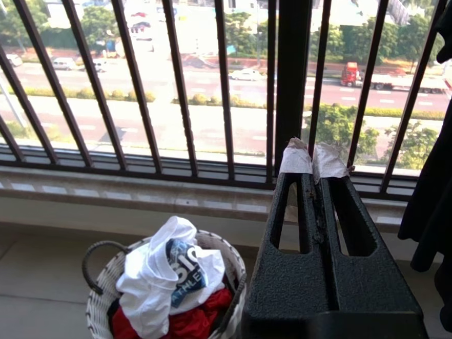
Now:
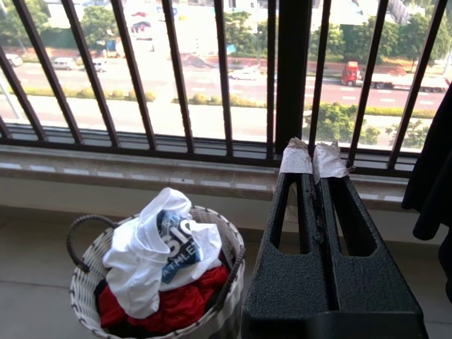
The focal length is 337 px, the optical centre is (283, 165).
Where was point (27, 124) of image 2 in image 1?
[39, 146]
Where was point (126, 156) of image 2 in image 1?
[133, 179]
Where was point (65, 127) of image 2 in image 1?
[75, 149]
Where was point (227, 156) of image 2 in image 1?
[229, 180]
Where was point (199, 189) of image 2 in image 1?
[202, 211]
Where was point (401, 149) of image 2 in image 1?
[394, 170]
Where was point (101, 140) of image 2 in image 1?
[110, 163]
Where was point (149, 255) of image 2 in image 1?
[159, 283]
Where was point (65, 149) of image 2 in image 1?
[76, 171]
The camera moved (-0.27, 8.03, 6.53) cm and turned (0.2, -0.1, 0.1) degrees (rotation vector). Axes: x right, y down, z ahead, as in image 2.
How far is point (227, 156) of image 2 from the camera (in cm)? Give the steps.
Match in image 1: (229, 180)
Lens distortion: small
Corrected for the turn = (229, 180) rotated by (-0.2, 0.1, -0.1) degrees = (230, 181)
Disparity in y = 181 − 156 = 25 px
Pixels from centre = 181 − 165 = 16 px
Depth = (focal length × move down − pixels from centre × move ahead) / disparity = (337 × 8.03 − 16 × 6.53) / 25 = (2706.11 − 104.48) / 25 = 2601.63 / 25 = 104.1 cm
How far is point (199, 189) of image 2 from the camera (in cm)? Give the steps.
Match in image 1: (202, 211)
Lens distortion: small
Corrected for the turn = (202, 211) rotated by (-0.2, 0.1, -0.1) degrees = (203, 212)
Disparity in y = 212 − 189 = 23 px
Pixels from centre = 212 − 165 = 47 px
Depth = (focal length × move down − pixels from centre × move ahead) / disparity = (337 × 8.03 − 47 × 6.53) / 23 = (2706.11 − 306.91) / 23 = 2399.2 / 23 = 104.3 cm
